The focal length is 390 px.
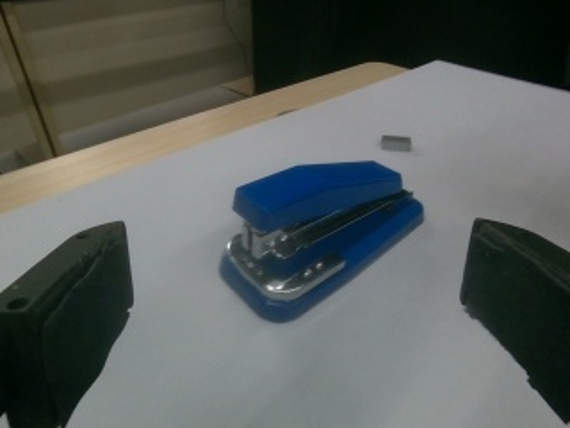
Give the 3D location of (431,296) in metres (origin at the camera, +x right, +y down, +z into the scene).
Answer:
(0.077, 0.044, 0.208)

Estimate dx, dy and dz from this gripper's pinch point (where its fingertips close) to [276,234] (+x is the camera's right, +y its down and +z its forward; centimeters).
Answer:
(-0.6, 0.2, 7.4)

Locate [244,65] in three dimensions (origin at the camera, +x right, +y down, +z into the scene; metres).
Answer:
(-0.181, -0.661, 1.707)

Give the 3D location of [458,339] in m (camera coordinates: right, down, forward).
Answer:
(0.082, 0.060, 0.189)

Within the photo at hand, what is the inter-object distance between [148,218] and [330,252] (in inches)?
4.87

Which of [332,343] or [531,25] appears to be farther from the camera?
[531,25]

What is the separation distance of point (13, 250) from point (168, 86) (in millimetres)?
1393

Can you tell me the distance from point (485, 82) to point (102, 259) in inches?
20.16

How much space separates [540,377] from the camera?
77 millimetres

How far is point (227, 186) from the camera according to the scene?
0.285m

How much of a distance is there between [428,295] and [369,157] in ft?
0.479

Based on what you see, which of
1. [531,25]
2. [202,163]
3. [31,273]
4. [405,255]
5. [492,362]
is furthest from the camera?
[531,25]

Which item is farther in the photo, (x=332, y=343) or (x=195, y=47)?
(x=195, y=47)

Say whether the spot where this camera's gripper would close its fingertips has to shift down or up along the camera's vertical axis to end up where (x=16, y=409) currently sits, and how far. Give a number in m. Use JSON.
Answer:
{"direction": "down", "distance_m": 0.024}

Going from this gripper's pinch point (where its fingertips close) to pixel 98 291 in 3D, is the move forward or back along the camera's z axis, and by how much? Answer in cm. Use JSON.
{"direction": "back", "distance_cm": 3.9}

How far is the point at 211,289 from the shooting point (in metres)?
0.206

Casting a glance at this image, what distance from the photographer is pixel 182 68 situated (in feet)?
4.895

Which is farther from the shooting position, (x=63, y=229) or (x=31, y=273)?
(x=63, y=229)

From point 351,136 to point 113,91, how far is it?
4.082ft

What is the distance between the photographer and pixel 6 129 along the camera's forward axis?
1.135 metres

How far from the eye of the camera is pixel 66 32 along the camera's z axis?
115.5 centimetres

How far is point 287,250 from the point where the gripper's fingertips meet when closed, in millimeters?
82

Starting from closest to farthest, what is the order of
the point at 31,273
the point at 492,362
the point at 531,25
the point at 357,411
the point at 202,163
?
the point at 31,273 < the point at 357,411 < the point at 492,362 < the point at 202,163 < the point at 531,25

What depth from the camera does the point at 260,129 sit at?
0.362 m

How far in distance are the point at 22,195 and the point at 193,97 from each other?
1380mm

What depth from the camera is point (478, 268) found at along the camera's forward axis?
0.091m

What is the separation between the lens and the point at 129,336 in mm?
180
